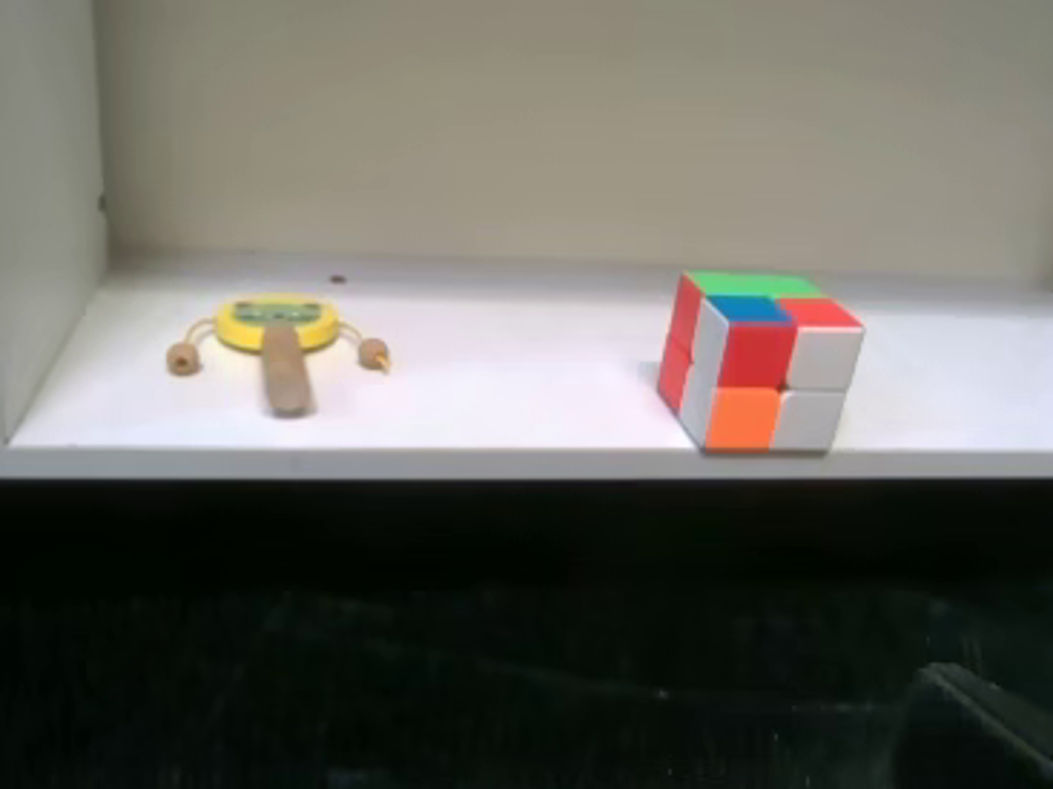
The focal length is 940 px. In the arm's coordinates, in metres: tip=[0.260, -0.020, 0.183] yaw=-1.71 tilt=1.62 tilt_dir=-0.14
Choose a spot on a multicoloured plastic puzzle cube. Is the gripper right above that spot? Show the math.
Multicoloured plastic puzzle cube: at (761, 348)
Going straight down, the gripper lands: below the picture
Gap right in the picture ~ 0.101 m
Gap up in the picture ~ 0.209 m
Picture right, in the arm's axes = (cos(yaw), sin(yaw)) = (cos(-1.71), sin(-1.71)) = (-0.139, -0.990)
Picture up, in the arm's axes = (-sin(yaw), cos(yaw)) = (0.990, -0.139)
Move = gap right * picture right + gap up * picture up = 0.101 * (-0.139, -0.990) + 0.209 * (0.990, -0.139) = (0.193, -0.129) m
New position = tip + move = (0.260, -0.020) + (0.193, -0.129) = (0.453, -0.149) m
Distance to move = sqrt(0.193**2 + (-0.129)**2) = 0.232 m
Lined up (within 0.02 m)? 0.232 >= 0.02, so no
